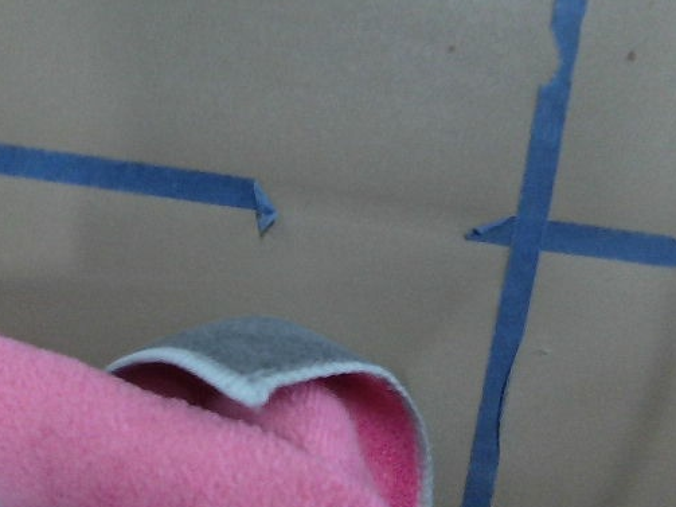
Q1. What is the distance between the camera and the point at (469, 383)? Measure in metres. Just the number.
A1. 0.206

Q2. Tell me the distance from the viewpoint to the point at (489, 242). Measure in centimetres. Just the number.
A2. 20.2

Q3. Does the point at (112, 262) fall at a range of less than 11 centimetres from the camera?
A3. No

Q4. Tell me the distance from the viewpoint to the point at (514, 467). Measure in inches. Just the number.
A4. 8.2

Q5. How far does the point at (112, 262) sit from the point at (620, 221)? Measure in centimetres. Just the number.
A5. 16.4

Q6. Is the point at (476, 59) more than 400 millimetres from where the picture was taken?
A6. No

